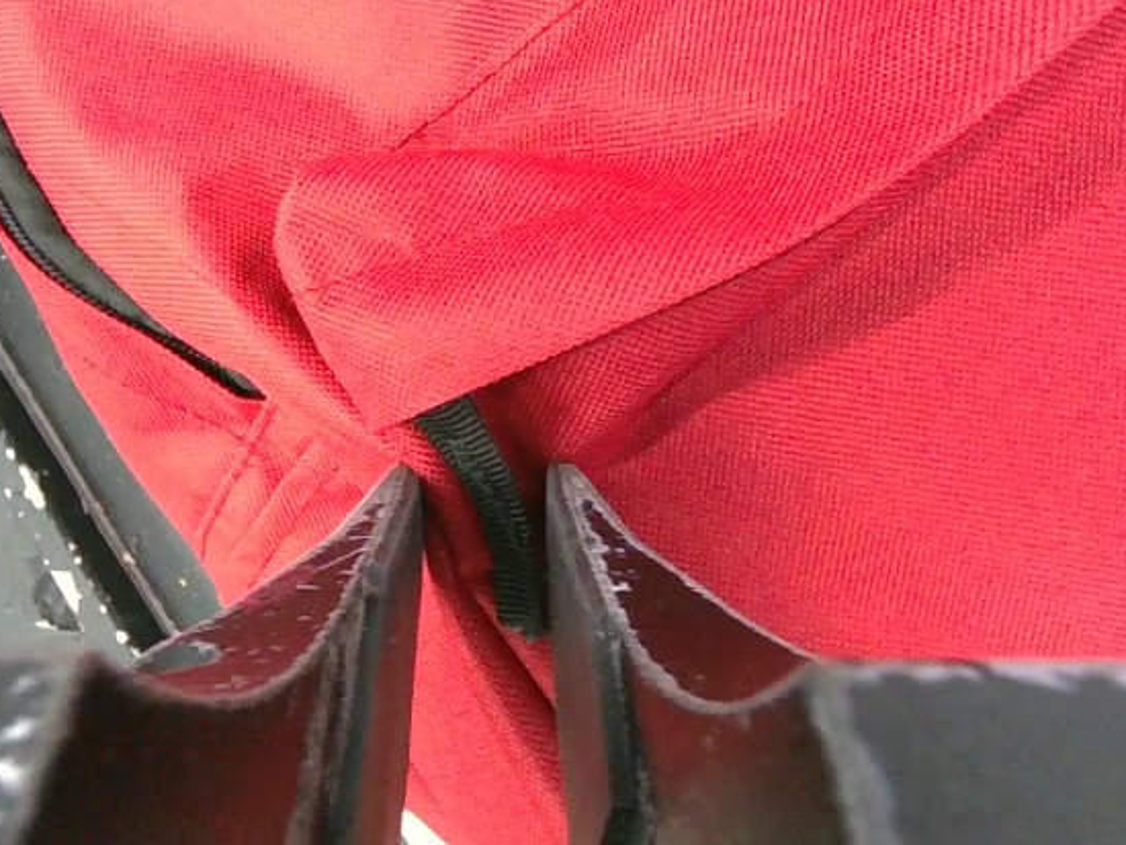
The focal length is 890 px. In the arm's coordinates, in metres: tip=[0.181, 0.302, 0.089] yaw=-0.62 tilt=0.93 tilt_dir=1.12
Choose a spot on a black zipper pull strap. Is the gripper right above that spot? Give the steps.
Black zipper pull strap: at (457, 434)
Going straight down, the gripper lands at: (487, 481)
Gap right in the image ≈ 0.000 m
Gap up in the image ≈ 0.009 m
Image right, in the arm's axes = (cos(yaw), sin(yaw)) = (cos(-0.62), sin(-0.62)) = (0.814, -0.581)
Image up, in the arm's axes = (-sin(yaw), cos(yaw)) = (0.581, 0.814)
Move = gap right * image right + gap up * image up = 0.000 * (0.814, -0.581) + 0.009 * (0.581, 0.814) = (0.005, 0.007) m
New position = tip + move = (0.181, 0.302) + (0.005, 0.007) = (0.186, 0.309) m
Length of the move = sqrt(0.005^2 + 0.007^2) = 0.009 m
Lined up (within 0.02 m)? 0.009 < 0.02, so yes
